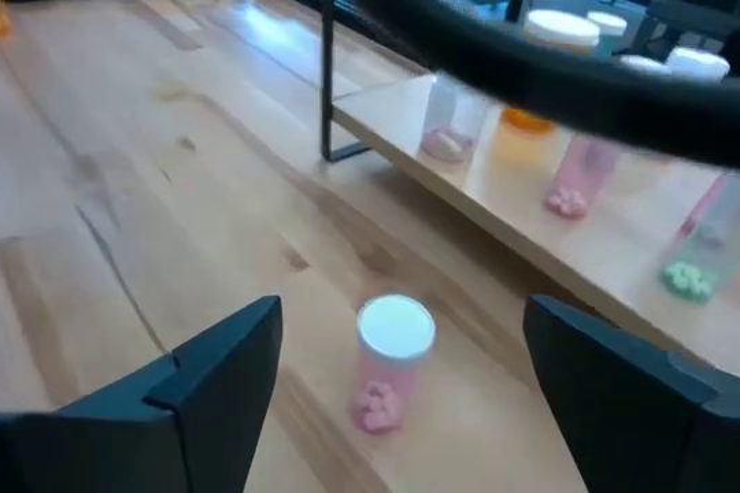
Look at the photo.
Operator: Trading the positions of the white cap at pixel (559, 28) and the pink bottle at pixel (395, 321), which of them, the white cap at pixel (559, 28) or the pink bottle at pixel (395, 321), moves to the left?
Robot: the white cap
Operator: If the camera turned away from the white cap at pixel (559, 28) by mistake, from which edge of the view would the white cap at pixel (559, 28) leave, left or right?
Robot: right
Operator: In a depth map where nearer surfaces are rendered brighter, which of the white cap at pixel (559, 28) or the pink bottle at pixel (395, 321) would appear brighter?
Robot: the pink bottle
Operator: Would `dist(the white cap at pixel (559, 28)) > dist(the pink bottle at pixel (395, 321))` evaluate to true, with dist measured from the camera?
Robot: yes
